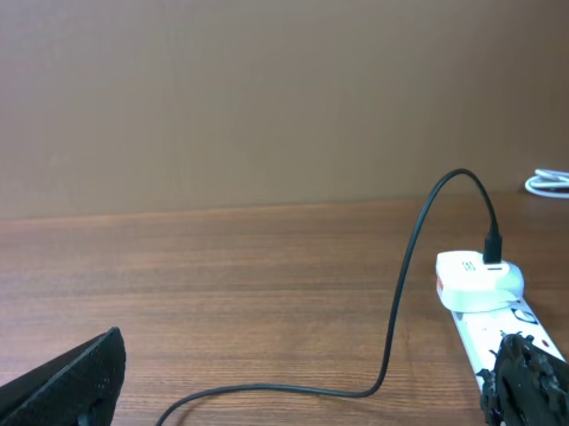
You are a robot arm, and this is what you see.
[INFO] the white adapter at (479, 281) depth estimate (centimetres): 31.6
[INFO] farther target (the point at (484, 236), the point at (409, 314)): point at (484, 236)
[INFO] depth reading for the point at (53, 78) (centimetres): 59.4
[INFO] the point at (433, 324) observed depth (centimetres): 34.8
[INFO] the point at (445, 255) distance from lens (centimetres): 40.1
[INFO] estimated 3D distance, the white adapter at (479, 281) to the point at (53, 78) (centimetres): 63.6
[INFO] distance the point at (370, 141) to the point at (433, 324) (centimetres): 32.0
